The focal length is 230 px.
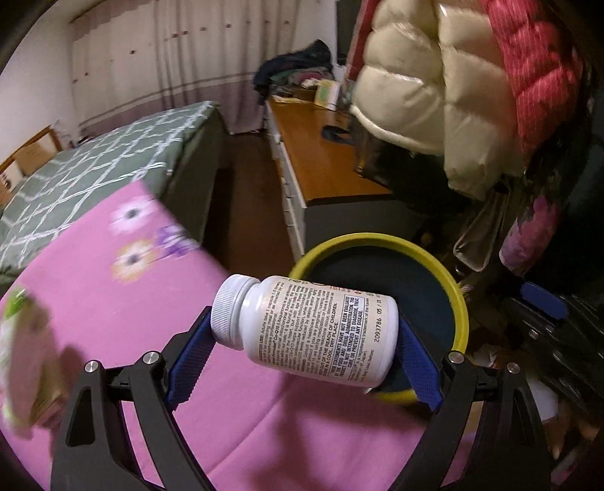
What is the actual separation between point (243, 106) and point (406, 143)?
2576 mm

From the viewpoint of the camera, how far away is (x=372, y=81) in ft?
1.075

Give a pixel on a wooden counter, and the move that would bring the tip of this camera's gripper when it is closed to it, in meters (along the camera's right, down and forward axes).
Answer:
(321,151), offset (0.082, -0.398, 0.686)

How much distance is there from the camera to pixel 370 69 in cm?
33.2

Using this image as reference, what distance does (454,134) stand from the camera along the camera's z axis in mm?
235

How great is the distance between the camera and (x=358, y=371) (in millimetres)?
85

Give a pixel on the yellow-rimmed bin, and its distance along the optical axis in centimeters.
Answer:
(459, 302), 24.3 centimeters

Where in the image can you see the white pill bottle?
(313, 332)

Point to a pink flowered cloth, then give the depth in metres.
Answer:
[113, 302], 0.183 metres

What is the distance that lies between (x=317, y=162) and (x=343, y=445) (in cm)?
76.3

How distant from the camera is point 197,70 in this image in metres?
1.857

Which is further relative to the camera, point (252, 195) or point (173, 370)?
point (252, 195)

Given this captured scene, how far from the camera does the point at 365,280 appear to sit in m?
0.355

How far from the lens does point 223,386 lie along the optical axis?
0.474 feet

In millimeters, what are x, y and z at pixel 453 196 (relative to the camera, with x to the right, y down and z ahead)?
(314, -107, 388)

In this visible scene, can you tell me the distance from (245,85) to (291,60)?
0.812 metres

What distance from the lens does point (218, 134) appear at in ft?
5.216

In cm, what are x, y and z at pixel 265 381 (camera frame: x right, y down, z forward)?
(-2.5, 9.7, 15.0)

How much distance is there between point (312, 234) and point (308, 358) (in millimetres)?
597

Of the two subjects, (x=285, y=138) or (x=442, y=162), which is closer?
(x=442, y=162)

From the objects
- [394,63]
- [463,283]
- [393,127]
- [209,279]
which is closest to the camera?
[209,279]
